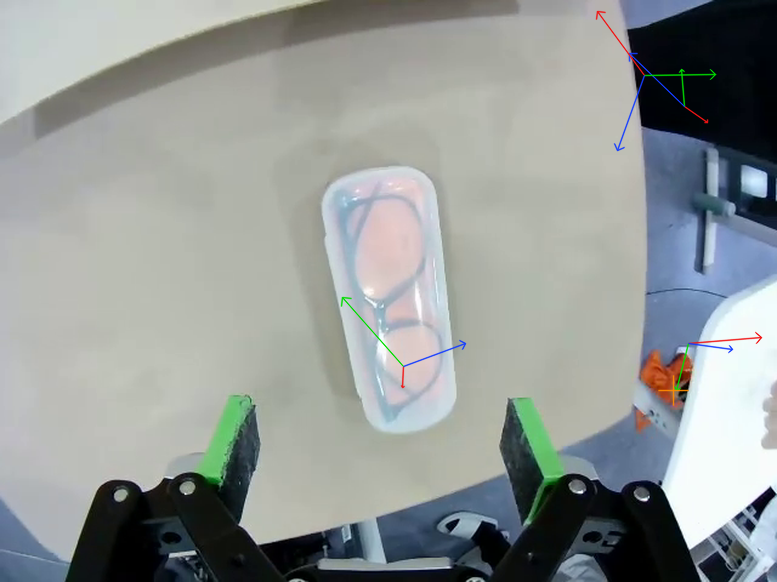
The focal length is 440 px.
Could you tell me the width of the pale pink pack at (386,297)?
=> 0.068 m
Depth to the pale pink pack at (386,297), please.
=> 0.268 m
